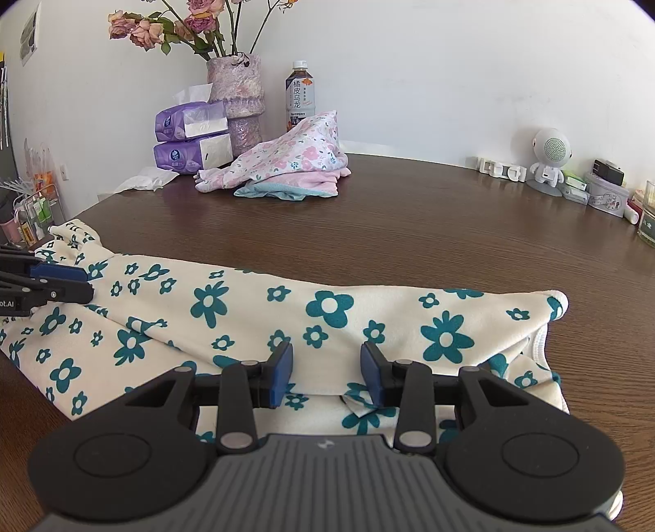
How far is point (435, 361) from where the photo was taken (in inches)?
5.85

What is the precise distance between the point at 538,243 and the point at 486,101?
0.375m

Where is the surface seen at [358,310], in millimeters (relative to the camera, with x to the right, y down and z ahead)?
(18, 20, 178)

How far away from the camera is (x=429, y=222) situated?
0.331m

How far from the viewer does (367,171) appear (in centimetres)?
51.0

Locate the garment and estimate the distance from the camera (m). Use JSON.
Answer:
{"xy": [246, 311], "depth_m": 0.190}

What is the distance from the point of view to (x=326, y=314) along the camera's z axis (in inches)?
7.05

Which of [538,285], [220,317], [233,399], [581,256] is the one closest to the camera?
[233,399]

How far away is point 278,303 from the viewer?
189mm

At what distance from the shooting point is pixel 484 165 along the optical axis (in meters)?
0.532

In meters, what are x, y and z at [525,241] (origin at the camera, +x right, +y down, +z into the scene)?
(0.230, -0.041, 0.300)

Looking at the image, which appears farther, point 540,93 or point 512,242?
point 540,93

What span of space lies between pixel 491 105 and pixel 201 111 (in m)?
0.564

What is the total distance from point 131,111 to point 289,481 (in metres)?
1.161

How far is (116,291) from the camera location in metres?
0.211

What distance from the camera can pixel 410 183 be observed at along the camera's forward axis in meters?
0.451

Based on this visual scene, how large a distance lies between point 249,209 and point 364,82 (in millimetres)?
414

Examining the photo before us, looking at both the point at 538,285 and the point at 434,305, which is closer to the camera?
the point at 434,305
